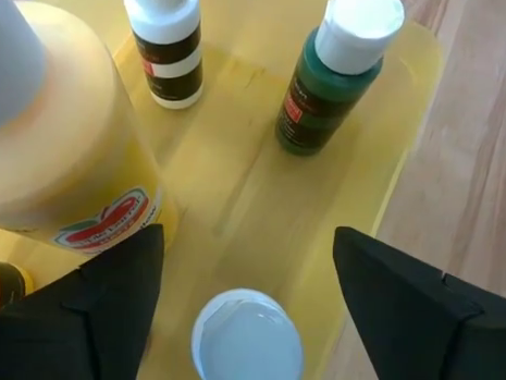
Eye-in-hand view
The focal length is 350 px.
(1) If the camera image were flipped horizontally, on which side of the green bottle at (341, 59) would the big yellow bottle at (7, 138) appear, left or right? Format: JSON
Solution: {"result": "right"}
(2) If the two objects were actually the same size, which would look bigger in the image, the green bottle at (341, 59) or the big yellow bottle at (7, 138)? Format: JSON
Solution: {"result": "the big yellow bottle"}
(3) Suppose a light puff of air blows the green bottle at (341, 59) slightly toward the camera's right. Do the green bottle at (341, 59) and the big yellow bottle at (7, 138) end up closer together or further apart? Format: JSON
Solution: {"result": "further apart"}
